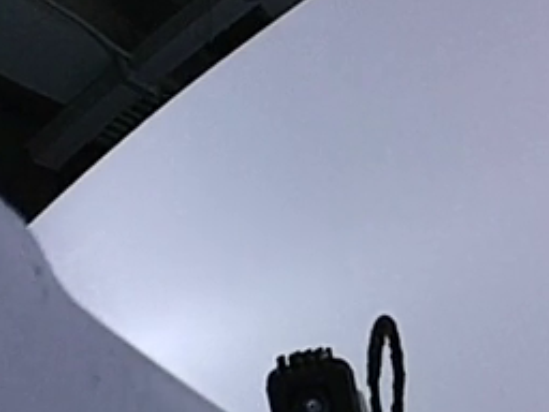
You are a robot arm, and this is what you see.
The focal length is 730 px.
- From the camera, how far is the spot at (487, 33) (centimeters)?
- 71.2 cm
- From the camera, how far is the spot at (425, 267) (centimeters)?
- 68.8 cm
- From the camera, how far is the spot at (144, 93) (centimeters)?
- 303.5 cm
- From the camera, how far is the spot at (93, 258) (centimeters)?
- 87.0 cm
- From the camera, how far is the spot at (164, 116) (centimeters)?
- 86.6 cm
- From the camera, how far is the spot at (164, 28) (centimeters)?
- 291.0 cm
